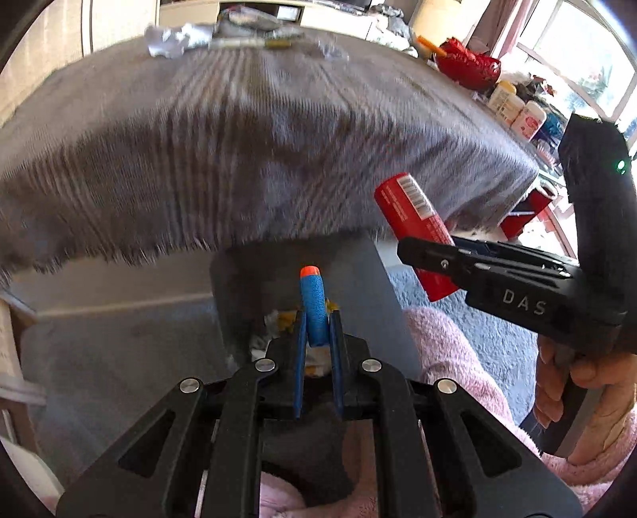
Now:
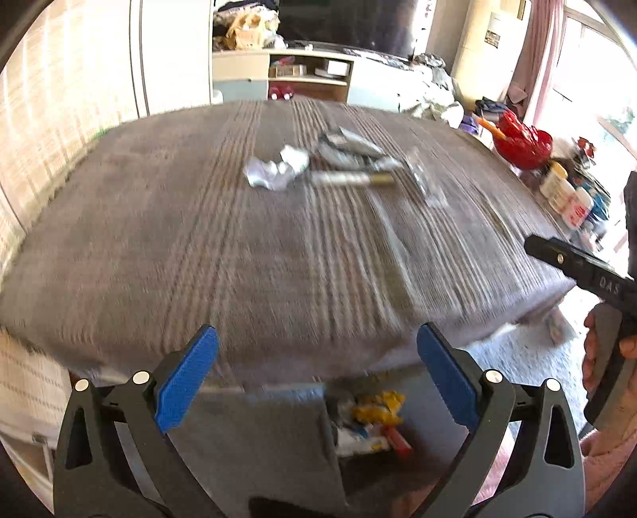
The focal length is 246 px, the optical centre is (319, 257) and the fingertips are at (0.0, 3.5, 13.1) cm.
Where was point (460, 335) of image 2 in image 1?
[350, 140]
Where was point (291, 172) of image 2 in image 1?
[188, 40]
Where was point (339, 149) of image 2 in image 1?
[240, 26]
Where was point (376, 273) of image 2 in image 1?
[240, 79]
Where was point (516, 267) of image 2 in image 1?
[437, 113]
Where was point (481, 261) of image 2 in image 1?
[388, 96]
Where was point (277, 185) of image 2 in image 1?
[175, 53]
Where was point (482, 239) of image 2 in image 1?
[392, 88]
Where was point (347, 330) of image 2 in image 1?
[187, 106]
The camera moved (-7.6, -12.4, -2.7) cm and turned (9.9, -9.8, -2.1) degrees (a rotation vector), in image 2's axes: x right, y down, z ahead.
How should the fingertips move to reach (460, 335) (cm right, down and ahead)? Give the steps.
In image 1: (350, 140)
Lens distortion: too large to triangulate
Depth by eye ~ 19.9 cm
Right of the camera ~ 13.6 cm
Down from the camera ~ 7.5 cm
From the fingertips = (right, down, depth) - fingertips = (13.6, 7.5, 19.9) - (0.0, 3.5, 13.1) = (13.6, 4.0, 6.8) cm
Between the fingers? no
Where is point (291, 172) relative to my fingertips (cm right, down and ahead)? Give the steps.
In image 1: (188, 40)
Lens distortion: too large to triangulate
Depth by eye ~ 25.0 cm
Right of the camera ~ -3.0 cm
Down from the camera ~ -9.0 cm
From the fingertips = (right, down, depth) - fingertips = (-3.0, -9.0, 25.0) - (0.0, 3.5, 13.1) = (-3.0, -12.5, 11.9) cm
Between the fingers? no
